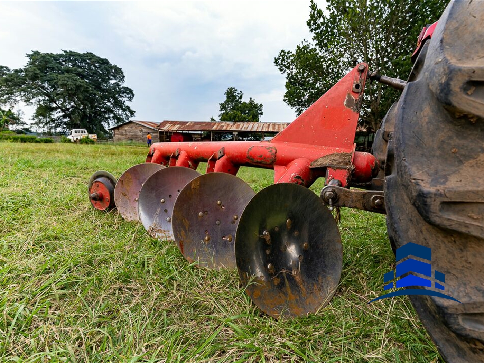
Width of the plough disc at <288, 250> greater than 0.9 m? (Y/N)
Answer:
N
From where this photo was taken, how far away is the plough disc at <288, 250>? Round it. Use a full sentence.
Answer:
The z-distance from the camera to the plough disc at <288, 250> is 1.5 m.
